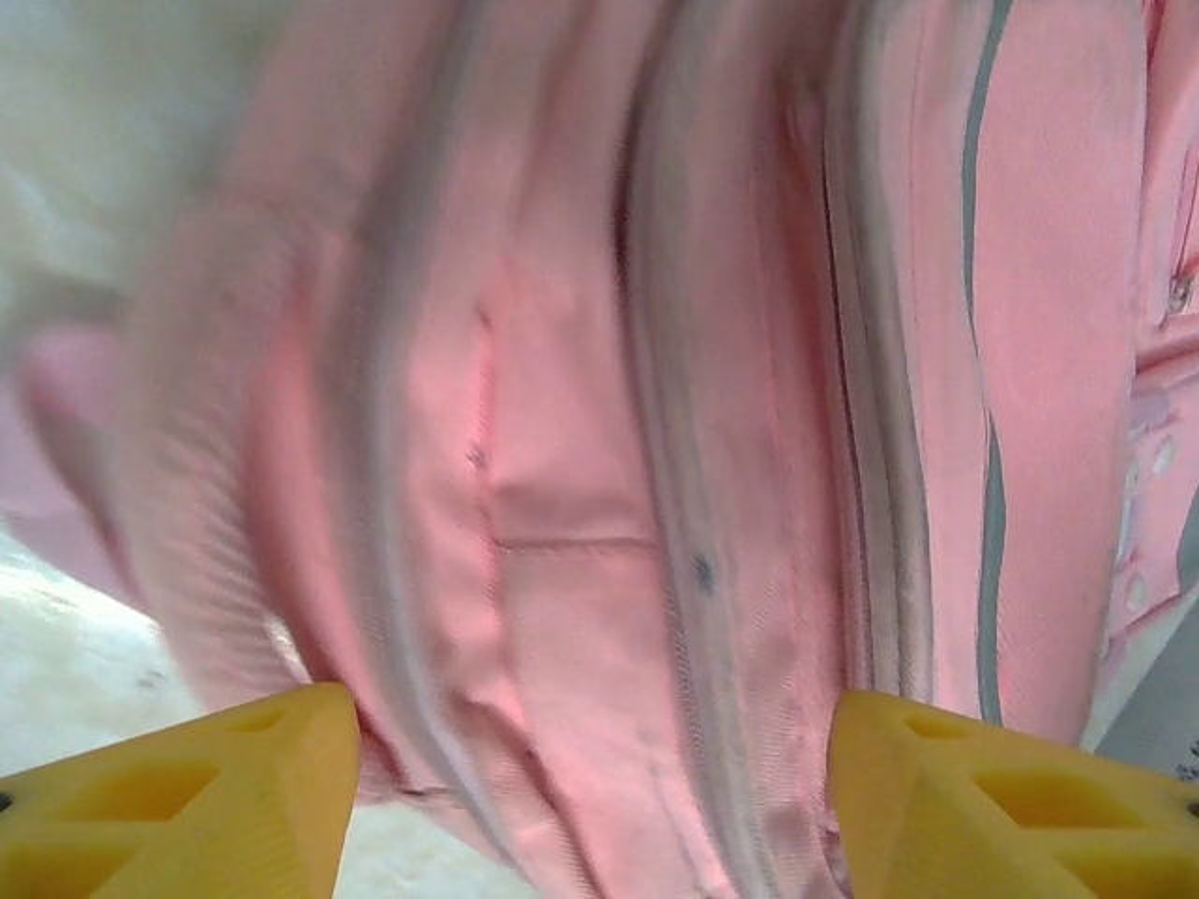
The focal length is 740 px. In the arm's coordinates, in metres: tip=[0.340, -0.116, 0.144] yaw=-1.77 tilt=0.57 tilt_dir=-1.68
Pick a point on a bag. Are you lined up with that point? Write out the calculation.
Bag: at (626, 379)
Spot straight below the gripper: (369, 465)
Gap right in the image: about 0.065 m
Gap up in the image: about 0.012 m
Image right, in the arm's axes = (cos(yaw), sin(yaw)) = (cos(-1.77), sin(-1.77)) = (-0.198, -0.980)
Image up, in the arm's axes = (-sin(yaw), cos(yaw)) = (0.980, -0.198)
Move = gap right * image right + gap up * image up = 0.065 * (-0.198, -0.980) + 0.012 * (0.980, -0.198) = (-0.001, -0.066) m
Goal = tip + move = (0.340, -0.116) + (-0.001, -0.066) = (0.339, -0.182) m
Length of the move = sqrt((-0.001)^2 + (-0.066)^2) = 0.066 m
Lined up (within 0.02 m)? 0.066 >= 0.02, so no
